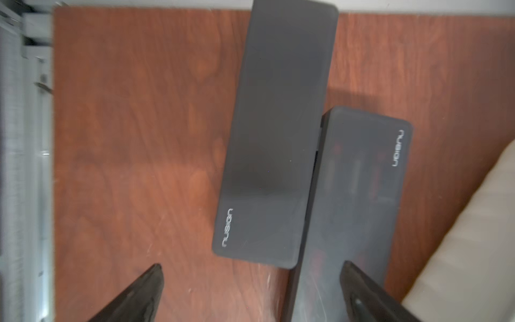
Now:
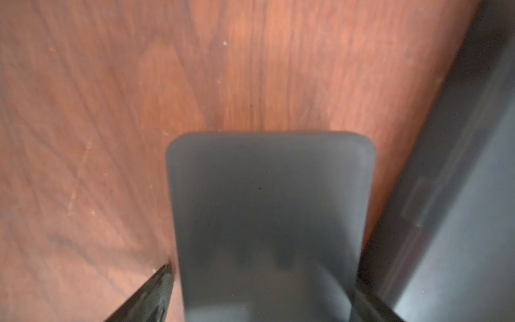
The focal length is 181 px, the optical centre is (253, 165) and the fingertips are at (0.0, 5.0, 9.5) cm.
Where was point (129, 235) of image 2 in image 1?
[177, 267]
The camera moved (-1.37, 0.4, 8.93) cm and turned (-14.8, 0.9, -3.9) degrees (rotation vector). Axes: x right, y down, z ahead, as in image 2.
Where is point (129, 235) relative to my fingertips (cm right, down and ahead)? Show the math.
Same point in image 1: (177, 267)
Lens distortion: small
Without the rotation = (177, 267) rotated by (14.8, -0.9, 3.9) degrees = (177, 208)
Parallax in x = 177 - 129 = 48 px
Pixels from centre = 177 - 253 = -76 px
Depth = (focal length * move right - pixels from centre * move ahead) / parallax = (181 * (-1.37) - (-76) * 8.93) / 48 = (-247.97 - (-678.68)) / 48 = 430.71 / 48 = 9.0 cm
Right of the camera ~ -6.2 cm
Down from the camera ~ 3.3 cm
From the fingertips = (right, down, depth) - fingertips = (-6.2, 3.3, 9.0) - (0.0, 5.0, 9.5) = (-6.2, -1.7, -0.5) cm
Between the fingers? no
